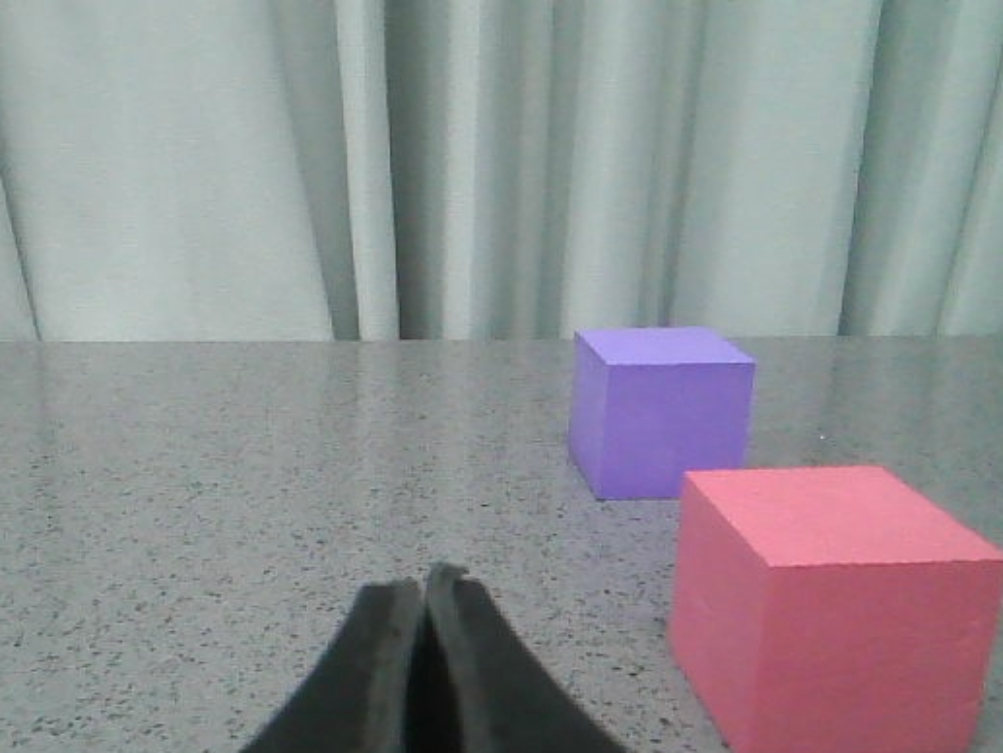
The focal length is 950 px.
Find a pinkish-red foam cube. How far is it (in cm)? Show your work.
Pixel: (837, 610)
Edge pixels: (671, 622), (997, 612)
Span in pixels = sqrt((997 - 671)^2 + (622 - 612)^2) = 326 px
Actual span: about 8.6 cm
Depth = focal length * actual span / span in pixels = 950 * 8.6 / 326 = 25.1 cm
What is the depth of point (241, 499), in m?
0.402
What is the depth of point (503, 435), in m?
0.479
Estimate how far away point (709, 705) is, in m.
0.266
